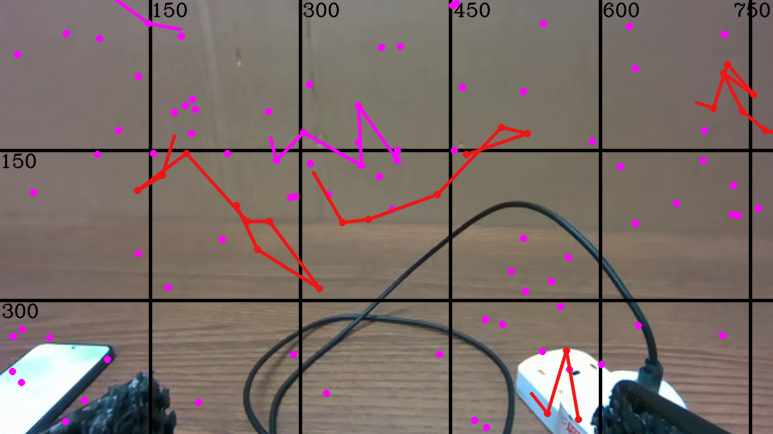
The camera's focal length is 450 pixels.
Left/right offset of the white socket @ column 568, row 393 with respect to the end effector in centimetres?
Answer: 11.9 centimetres right, more or less.
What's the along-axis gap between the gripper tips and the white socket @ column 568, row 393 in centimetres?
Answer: Still 15.9 centimetres.
